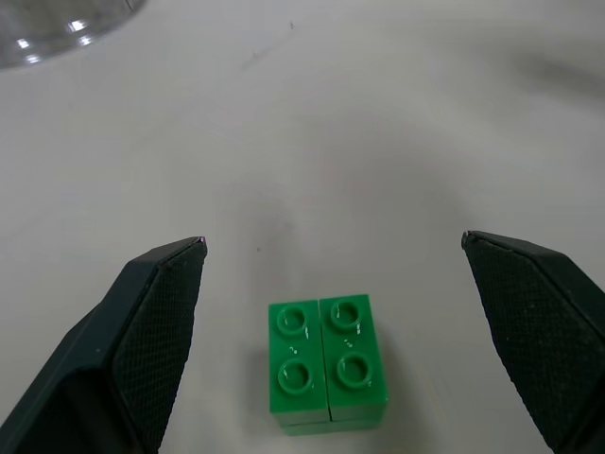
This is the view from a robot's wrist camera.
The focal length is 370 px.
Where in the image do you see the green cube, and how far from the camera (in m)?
(x=326, y=359), 0.112 m
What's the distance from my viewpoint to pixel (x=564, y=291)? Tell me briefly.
Pixel (x=564, y=291) sits about 0.066 m away.
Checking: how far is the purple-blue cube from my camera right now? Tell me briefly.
This photo doesn't show any purple-blue cube.
